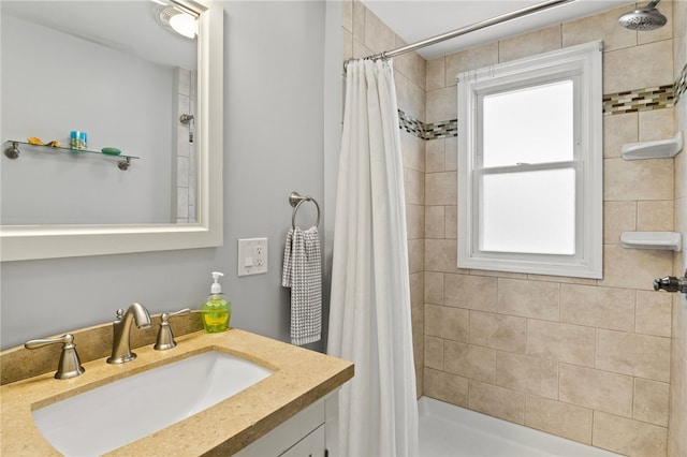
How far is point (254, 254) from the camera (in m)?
1.35
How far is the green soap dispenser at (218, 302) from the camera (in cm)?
114.0
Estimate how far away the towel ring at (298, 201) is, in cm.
151.2
